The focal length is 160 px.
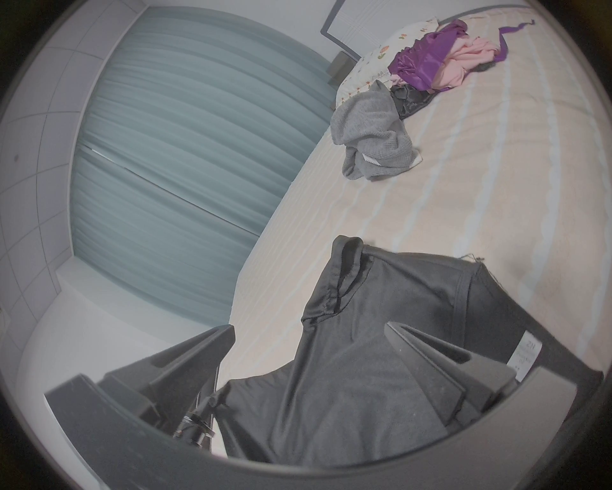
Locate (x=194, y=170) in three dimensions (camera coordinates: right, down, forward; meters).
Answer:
(-0.941, -0.629, 1.162)

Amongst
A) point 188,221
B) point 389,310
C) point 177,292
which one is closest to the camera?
point 389,310

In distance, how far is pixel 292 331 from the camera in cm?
31.5

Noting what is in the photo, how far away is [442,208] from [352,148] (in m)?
0.251

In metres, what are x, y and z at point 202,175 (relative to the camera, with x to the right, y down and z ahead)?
(-0.870, -0.592, 1.198)

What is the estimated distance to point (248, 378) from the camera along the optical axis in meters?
0.353

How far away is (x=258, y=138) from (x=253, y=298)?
1203mm

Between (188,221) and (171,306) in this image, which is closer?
(188,221)

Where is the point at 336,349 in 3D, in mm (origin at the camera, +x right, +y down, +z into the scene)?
(43, 144, 203)

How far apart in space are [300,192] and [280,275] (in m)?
0.431

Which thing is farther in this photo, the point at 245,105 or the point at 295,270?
the point at 245,105

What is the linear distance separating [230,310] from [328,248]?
82.11 inches

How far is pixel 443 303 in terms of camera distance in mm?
121

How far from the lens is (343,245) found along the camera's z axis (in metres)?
0.240

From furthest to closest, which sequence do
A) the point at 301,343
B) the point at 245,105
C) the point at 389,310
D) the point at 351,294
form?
the point at 245,105 → the point at 301,343 → the point at 351,294 → the point at 389,310

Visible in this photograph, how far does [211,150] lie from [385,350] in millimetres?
1571

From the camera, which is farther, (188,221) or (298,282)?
(188,221)

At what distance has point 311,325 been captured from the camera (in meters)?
0.259

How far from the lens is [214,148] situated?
1.125m

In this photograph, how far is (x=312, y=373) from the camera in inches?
8.42

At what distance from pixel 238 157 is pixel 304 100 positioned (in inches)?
28.39

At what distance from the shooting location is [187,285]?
1.665 m

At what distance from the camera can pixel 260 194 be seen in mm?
1380
